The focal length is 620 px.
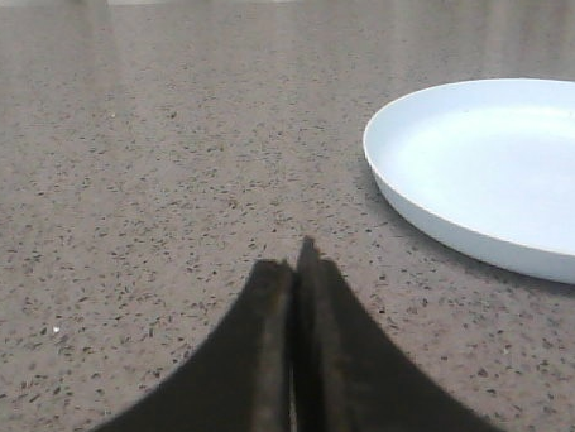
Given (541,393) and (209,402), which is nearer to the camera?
(209,402)

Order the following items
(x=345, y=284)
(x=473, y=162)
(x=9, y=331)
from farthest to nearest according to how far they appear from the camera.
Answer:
(x=473, y=162) > (x=9, y=331) > (x=345, y=284)

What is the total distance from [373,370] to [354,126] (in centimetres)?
30.2

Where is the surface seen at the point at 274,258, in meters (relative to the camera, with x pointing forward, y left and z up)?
(0.258, 0.005, -0.017)

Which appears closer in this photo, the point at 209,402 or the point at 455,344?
the point at 209,402

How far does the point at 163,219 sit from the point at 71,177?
0.070 m

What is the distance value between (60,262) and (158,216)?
0.048 meters

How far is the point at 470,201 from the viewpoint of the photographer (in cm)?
29.0

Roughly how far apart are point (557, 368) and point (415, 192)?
0.383 feet

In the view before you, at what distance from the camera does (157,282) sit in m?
0.245

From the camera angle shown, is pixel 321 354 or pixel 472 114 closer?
pixel 321 354

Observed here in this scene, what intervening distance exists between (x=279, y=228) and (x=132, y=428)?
213 millimetres

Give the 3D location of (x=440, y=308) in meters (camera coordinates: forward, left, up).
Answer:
(0.228, -0.055, -0.033)

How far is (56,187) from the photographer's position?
0.314 metres

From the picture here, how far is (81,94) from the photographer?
1.414 ft

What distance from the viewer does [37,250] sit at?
0.874 ft

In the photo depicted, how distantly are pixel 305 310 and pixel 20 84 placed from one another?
418mm

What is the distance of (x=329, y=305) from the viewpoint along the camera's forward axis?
9.5 centimetres

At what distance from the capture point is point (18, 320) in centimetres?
22.9

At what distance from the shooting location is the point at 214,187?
0.309 m

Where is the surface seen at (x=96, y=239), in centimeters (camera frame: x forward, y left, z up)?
(27.2, 8.3, -1.0)

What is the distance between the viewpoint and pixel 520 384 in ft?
0.644

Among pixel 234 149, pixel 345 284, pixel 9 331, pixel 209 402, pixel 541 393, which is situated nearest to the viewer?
pixel 209 402
